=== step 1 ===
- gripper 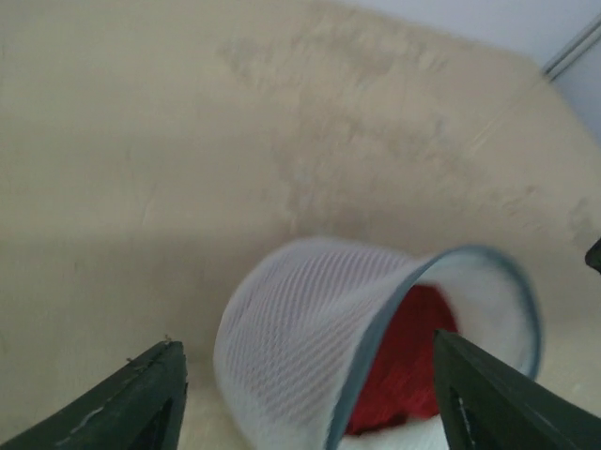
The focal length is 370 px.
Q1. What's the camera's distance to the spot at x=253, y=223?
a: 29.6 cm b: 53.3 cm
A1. a

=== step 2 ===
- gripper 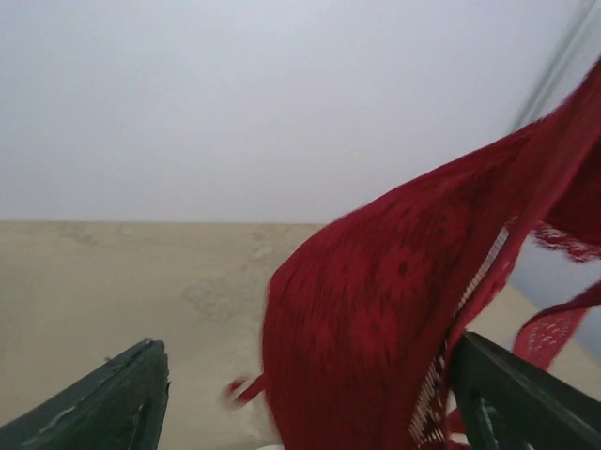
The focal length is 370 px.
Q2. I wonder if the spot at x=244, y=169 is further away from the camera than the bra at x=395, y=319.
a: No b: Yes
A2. b

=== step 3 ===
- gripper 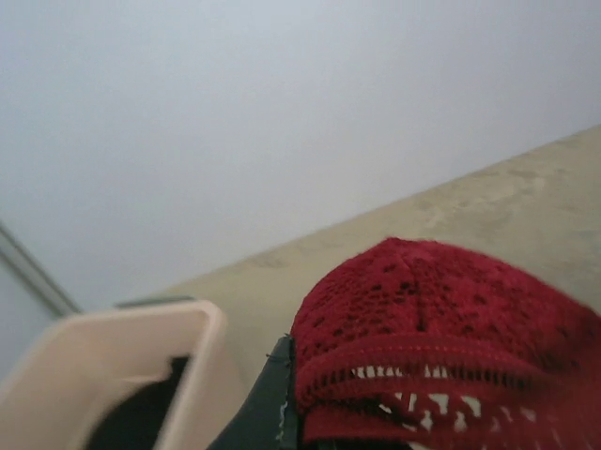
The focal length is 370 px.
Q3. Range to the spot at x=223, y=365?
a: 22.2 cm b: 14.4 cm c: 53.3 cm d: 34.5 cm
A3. d

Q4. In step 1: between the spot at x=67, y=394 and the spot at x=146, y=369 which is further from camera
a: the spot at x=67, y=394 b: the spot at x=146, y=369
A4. a

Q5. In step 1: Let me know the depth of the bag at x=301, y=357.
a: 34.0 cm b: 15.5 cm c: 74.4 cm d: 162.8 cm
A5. b

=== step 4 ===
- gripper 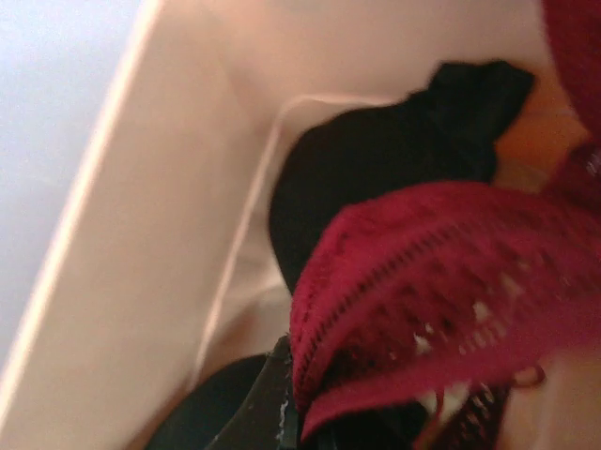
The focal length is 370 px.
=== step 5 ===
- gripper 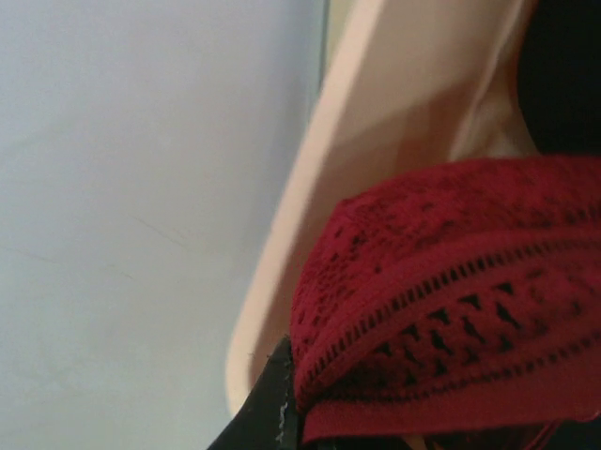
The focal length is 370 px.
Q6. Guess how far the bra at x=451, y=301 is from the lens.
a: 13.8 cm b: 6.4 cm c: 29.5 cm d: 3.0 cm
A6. b

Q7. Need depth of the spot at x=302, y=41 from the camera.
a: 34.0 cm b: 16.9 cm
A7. a

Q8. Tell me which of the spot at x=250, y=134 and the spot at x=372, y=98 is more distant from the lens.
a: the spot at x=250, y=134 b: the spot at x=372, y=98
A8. a

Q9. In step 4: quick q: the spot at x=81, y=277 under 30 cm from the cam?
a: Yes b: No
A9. a

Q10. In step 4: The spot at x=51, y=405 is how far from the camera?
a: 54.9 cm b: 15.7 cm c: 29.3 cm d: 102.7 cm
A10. b

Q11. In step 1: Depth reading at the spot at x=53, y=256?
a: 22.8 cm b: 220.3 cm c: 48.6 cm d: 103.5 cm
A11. a

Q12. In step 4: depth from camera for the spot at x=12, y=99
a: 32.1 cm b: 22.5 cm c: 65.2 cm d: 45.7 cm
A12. b

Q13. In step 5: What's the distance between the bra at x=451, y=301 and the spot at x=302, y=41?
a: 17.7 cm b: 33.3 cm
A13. b

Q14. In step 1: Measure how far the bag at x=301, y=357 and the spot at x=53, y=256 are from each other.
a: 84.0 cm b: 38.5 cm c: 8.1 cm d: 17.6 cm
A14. d

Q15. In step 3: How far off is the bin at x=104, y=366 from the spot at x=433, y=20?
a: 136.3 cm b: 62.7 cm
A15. b

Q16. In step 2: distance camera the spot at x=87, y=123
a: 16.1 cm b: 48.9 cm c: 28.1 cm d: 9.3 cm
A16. b

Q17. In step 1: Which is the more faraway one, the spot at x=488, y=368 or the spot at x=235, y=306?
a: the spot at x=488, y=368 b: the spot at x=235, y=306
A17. b

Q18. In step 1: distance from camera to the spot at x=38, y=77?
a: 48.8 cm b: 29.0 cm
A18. b

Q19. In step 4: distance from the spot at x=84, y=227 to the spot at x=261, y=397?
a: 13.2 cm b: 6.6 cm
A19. a

